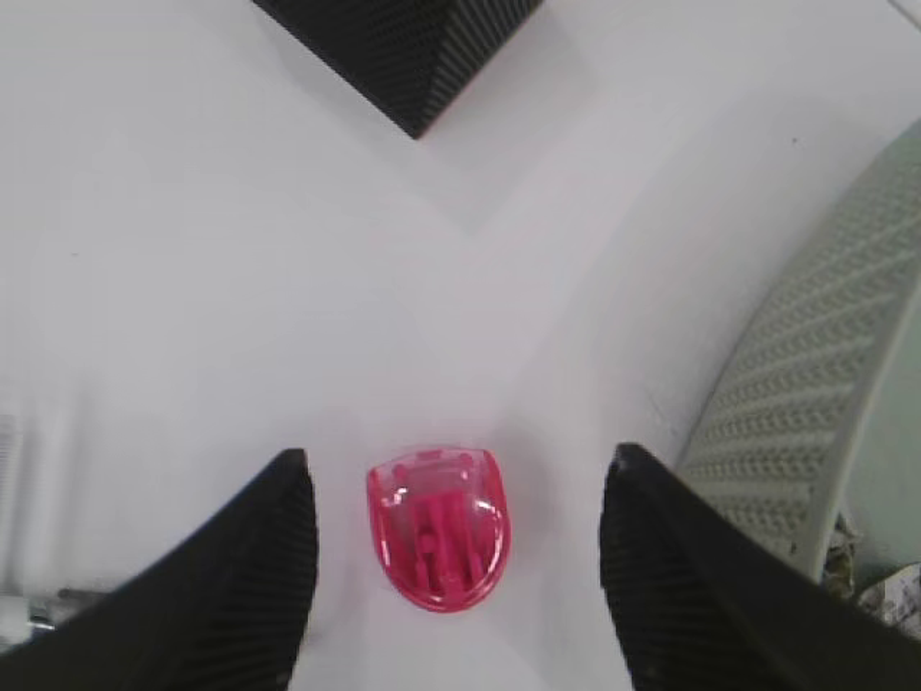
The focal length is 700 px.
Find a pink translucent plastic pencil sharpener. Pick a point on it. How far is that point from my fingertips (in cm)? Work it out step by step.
Where the fingertips would meet: at (456, 466), depth ≈ 12.1 cm
Pink translucent plastic pencil sharpener: at (436, 503), depth ≈ 19.2 cm
Ahead = object depth - fingertip depth = 19.2 - 12.1 = 7.1 cm
Right of the fingertips ≈ -0.6 cm
Down from the fingertips ≈ 2.5 cm
Distance = √(ahead² + right² + down²) = √(7.1² + (-0.6)² + 2.5²) = 7.6 cm
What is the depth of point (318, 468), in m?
0.203
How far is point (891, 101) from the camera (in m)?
0.265
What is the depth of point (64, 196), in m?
0.206
